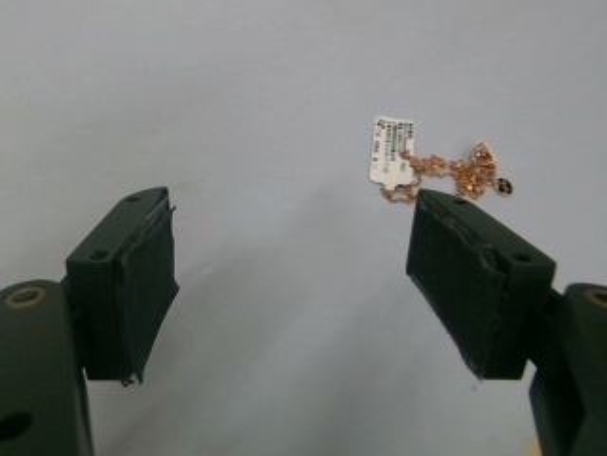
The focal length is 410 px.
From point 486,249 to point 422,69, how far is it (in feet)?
0.392

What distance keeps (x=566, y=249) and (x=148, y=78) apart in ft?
0.543

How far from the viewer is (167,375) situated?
0.115 metres

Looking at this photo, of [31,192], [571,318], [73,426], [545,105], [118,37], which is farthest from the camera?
[545,105]

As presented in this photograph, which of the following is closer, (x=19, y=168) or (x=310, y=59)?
(x=19, y=168)

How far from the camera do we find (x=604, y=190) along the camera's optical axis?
0.172 m

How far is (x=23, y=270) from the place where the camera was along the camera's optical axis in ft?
0.384

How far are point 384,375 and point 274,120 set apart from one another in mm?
95

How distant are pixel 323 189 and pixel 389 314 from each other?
0.048 meters

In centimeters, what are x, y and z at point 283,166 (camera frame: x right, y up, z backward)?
(-0.7, 2.2, -14.7)

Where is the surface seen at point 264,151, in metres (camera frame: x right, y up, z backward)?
(-0.014, 0.028, -0.148)

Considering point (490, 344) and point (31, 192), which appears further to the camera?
point (31, 192)

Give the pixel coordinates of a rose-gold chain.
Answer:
(471,181)

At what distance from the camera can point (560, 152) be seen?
6.89 inches

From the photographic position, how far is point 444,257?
94 millimetres

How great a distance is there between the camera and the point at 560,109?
185 mm

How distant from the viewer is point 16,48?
14.3cm

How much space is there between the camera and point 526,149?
17.2 cm
